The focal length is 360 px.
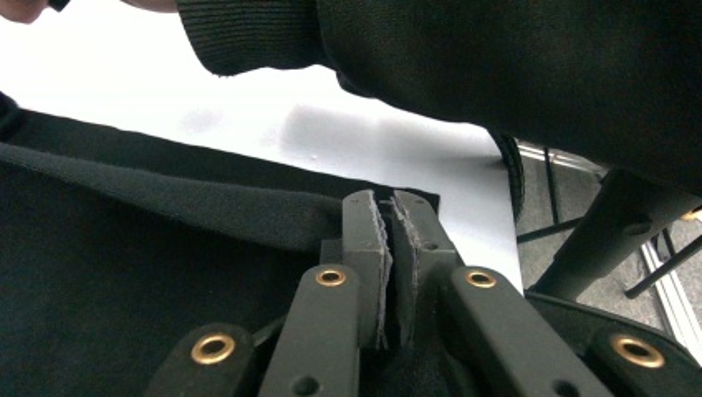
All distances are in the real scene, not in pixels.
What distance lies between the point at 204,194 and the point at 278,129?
73mm

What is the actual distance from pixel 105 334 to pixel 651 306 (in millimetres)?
1212

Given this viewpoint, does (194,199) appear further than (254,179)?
No

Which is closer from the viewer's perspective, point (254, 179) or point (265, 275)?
point (265, 275)

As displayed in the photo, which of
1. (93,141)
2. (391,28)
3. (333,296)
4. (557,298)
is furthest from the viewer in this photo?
(557,298)

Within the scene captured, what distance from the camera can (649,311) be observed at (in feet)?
3.04

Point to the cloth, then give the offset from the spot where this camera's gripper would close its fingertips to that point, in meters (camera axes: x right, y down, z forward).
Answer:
[206,202], offset (-0.074, -0.006, 0.047)

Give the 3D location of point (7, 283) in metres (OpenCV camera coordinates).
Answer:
(-0.137, 0.034, 0.143)

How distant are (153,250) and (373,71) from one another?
123 mm

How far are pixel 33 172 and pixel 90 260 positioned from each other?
2.33 inches

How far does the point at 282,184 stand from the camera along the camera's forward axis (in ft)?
0.63

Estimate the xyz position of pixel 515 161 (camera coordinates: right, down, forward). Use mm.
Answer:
(103, -23, 223)

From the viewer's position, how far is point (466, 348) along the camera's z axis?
0.220 feet

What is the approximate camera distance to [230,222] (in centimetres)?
15.3

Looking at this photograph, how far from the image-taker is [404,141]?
0.23 meters

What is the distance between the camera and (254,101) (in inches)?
9.09

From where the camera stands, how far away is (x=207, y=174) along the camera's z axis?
18.9cm

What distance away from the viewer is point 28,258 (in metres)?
0.15
